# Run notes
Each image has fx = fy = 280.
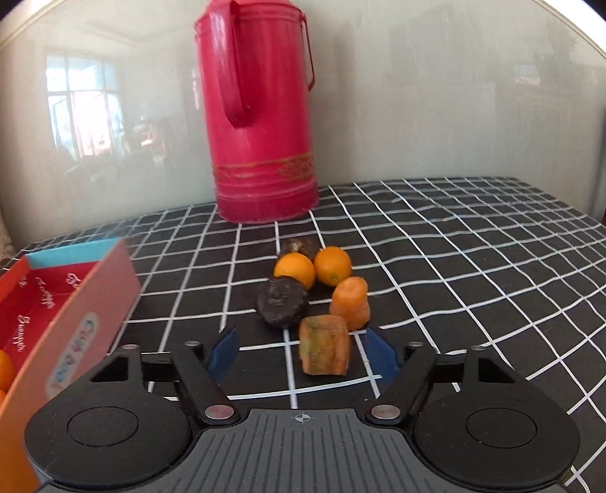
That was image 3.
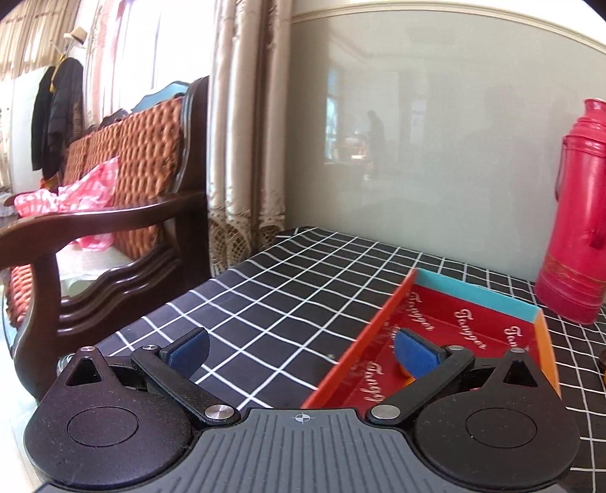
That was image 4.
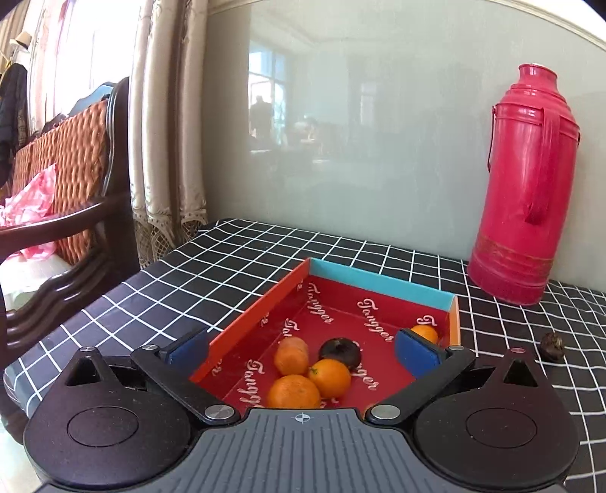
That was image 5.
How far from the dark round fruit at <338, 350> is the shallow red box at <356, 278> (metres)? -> ~0.090 m
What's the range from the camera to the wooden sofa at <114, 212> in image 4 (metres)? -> ~0.450 m
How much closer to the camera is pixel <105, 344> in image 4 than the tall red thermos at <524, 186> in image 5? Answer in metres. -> 0.039 m
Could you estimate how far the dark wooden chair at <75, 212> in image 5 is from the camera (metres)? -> ~0.451 m
